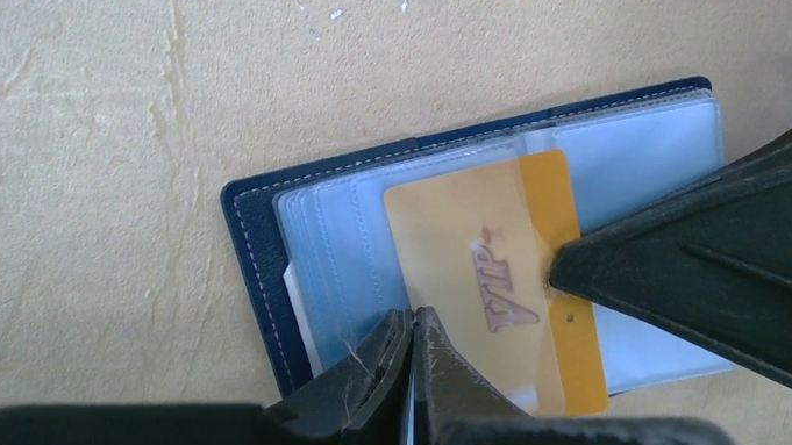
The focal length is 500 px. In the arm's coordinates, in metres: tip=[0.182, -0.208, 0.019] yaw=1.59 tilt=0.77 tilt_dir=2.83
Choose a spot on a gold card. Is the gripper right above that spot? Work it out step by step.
Gold card: at (483, 221)
Going straight down, the gripper lands at: (402, 309)
Offset right in the picture: about 0.021 m
Offset up in the picture: about 0.029 m
Picture right, in the arm's axes = (cos(yaw), sin(yaw)) = (cos(1.59), sin(1.59)) = (-0.019, 1.000)
Picture up, in the arm's axes = (-sin(yaw), cos(yaw)) = (-1.000, -0.019)
Move = offset right * picture right + offset up * picture up = 0.021 * (-0.019, 1.000) + 0.029 * (-1.000, -0.019) = (-0.029, 0.020) m
Target = tip + move = (0.182, -0.208) + (-0.029, 0.020) = (0.153, -0.188) m
Distance to move = sqrt((-0.029)^2 + 0.020^2) = 0.035 m
Lined up (within 0.02 m)? 0.035 >= 0.02, so no
